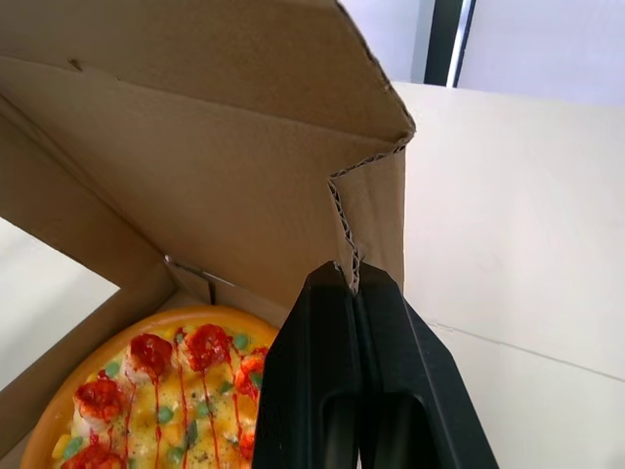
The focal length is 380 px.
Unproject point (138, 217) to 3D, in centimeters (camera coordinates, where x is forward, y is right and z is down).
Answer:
(23.2, -10.8, -1.1)

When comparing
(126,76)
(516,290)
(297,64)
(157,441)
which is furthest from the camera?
(516,290)

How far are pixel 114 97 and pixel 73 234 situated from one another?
0.15 metres

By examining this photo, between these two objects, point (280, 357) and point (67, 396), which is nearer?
point (280, 357)

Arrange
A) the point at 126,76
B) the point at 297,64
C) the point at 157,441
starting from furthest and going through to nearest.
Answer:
1. the point at 157,441
2. the point at 126,76
3. the point at 297,64

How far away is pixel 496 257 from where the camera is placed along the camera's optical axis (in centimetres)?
32.6

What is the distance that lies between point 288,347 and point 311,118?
4.3 cm

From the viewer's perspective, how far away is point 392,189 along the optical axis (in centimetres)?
7.7

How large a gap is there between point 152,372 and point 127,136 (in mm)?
162

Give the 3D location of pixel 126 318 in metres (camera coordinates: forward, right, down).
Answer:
(0.272, -0.135, 0.060)

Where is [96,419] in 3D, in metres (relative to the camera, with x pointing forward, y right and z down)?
(0.219, -0.126, 0.107)

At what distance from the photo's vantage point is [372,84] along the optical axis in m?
0.06

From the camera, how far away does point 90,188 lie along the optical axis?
22.5cm

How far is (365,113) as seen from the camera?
2.63 inches

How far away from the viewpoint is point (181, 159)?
125 millimetres

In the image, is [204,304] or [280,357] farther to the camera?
[204,304]

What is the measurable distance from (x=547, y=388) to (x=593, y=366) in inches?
1.49

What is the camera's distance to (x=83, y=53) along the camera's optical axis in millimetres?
97

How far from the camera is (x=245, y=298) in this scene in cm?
26.4

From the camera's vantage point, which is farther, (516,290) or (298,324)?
(516,290)

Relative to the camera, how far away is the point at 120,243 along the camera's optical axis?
0.815 ft

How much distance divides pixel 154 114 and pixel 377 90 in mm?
72

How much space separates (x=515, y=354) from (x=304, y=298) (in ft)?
0.80
